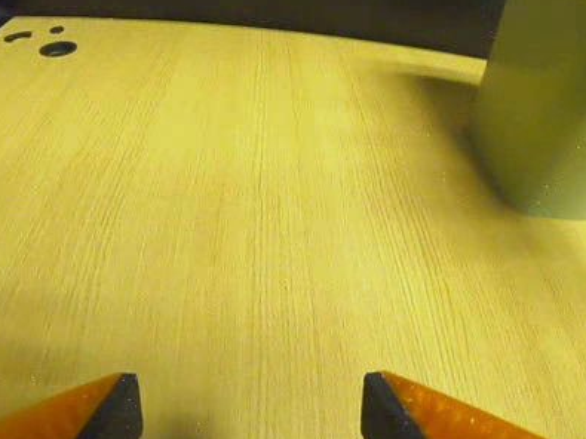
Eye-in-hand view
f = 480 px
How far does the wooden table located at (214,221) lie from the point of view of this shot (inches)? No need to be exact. 15
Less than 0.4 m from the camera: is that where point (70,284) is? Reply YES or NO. YES.
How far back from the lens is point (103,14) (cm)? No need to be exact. 63
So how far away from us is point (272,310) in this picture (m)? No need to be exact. 0.33
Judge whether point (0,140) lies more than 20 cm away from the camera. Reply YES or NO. YES.
